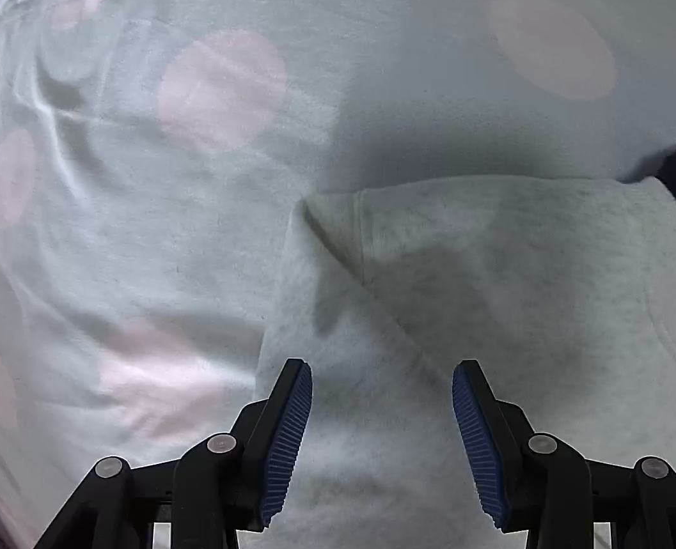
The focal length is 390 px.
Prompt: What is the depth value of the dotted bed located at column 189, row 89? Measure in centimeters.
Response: 17.7 centimeters or so.

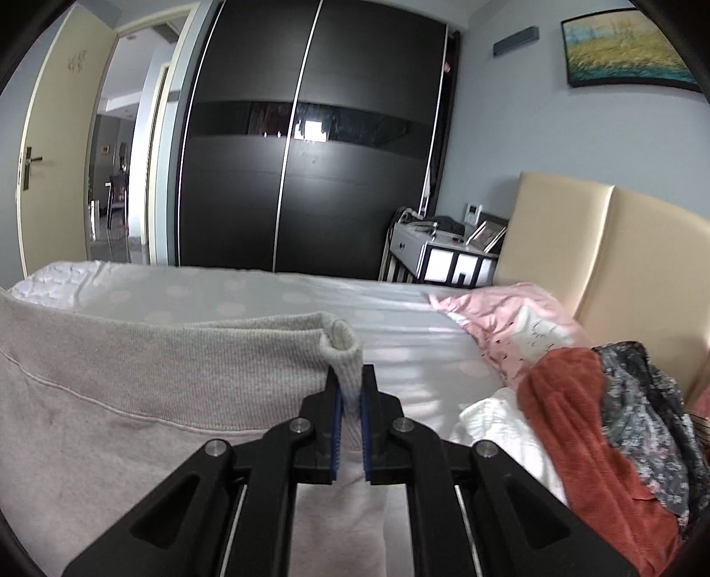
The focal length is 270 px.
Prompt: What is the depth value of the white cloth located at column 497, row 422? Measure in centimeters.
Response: 28.2 centimeters or so.

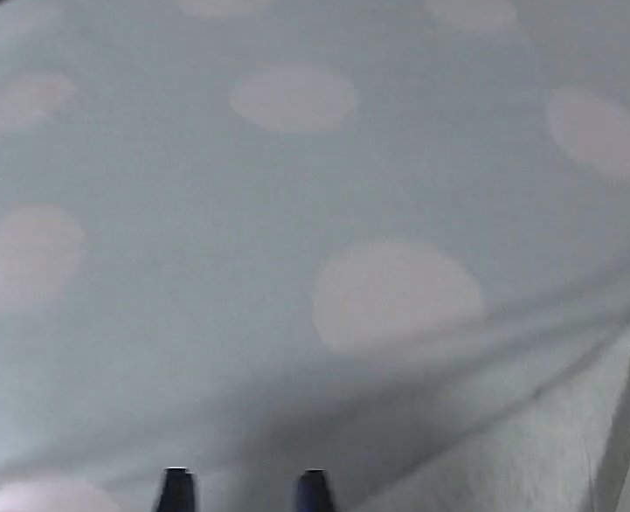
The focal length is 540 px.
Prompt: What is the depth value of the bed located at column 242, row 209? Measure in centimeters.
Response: 26.2 centimeters or so.

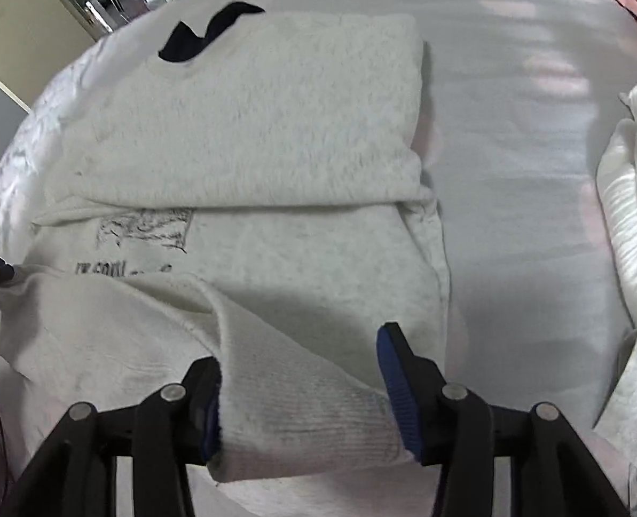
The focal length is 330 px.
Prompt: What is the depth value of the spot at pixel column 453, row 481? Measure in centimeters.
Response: 4.9 centimeters or so.

